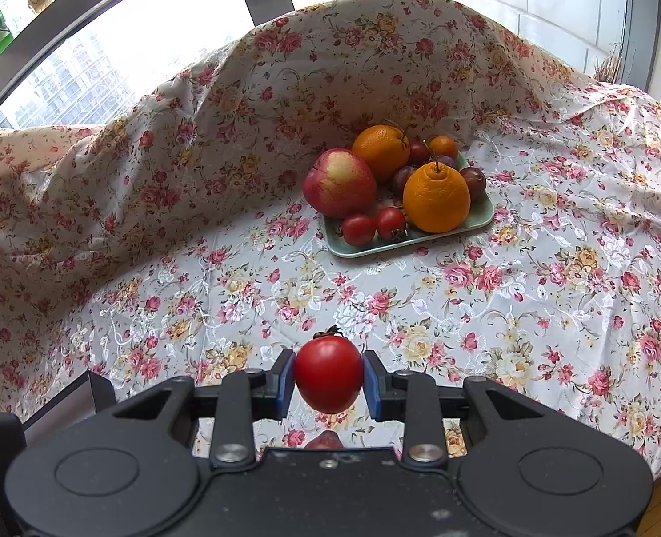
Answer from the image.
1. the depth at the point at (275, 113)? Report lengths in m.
0.350
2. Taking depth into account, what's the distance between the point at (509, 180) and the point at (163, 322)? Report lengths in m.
0.443
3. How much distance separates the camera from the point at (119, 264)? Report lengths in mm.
438
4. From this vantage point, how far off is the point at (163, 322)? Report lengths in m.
0.354
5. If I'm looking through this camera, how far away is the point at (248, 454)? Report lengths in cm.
5.5
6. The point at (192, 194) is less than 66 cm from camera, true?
yes
